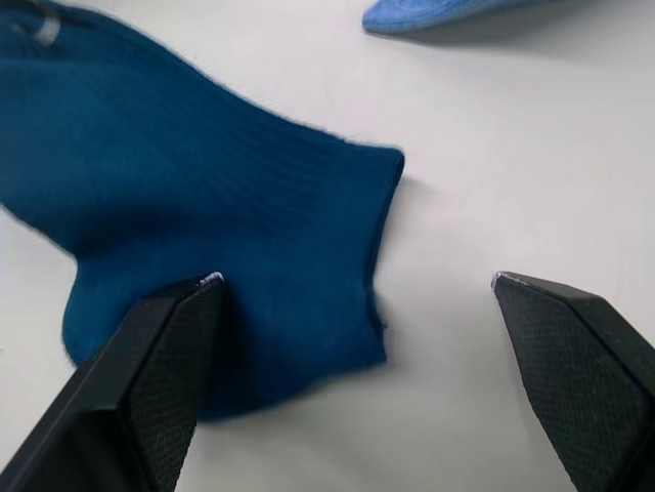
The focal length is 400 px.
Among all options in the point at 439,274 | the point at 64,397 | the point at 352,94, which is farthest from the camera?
the point at 352,94

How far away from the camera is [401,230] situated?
113 mm

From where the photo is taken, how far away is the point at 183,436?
7.3 cm

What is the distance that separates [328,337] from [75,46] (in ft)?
0.433

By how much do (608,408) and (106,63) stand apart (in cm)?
16.4

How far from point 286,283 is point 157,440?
0.044 meters

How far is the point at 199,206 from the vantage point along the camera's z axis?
106 millimetres

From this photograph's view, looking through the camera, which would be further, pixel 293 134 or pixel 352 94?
pixel 352 94

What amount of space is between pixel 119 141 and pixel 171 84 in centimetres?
2.9

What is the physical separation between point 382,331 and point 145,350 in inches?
2.23

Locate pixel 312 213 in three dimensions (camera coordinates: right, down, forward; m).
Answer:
(-0.004, -0.008, 0.106)

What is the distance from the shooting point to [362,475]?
0.087m

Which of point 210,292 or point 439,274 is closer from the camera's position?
point 210,292

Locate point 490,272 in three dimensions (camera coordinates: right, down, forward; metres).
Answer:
(0.044, 0.008, 0.107)

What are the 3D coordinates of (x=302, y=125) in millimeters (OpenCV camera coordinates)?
(-8, -35, 118)

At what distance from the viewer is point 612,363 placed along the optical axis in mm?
61

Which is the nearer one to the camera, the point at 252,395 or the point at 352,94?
the point at 252,395

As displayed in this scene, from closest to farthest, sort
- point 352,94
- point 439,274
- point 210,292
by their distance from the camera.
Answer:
1. point 210,292
2. point 439,274
3. point 352,94

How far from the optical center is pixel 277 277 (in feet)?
0.324

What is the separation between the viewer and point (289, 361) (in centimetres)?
9.0

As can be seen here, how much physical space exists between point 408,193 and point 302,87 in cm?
6.1

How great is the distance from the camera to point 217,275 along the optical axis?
96mm

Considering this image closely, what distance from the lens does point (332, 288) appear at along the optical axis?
0.315 ft
